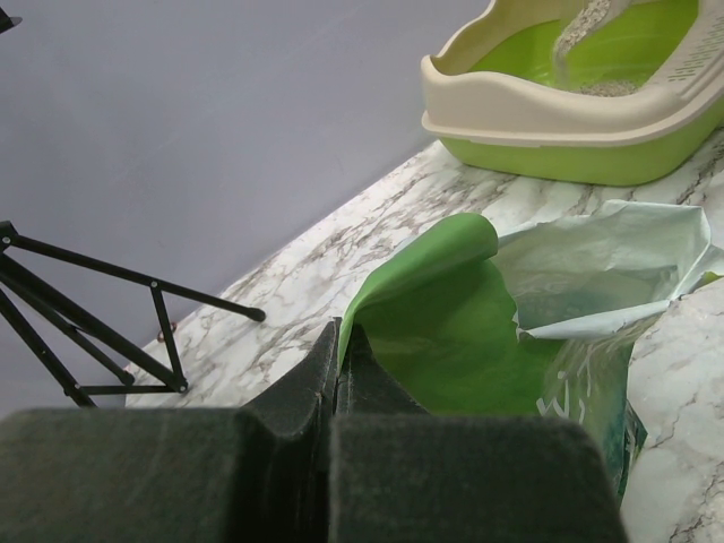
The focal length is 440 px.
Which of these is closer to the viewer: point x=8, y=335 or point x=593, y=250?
point x=593, y=250
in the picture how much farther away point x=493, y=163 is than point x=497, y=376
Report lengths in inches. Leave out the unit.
16.9
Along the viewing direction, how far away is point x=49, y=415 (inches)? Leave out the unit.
1.3
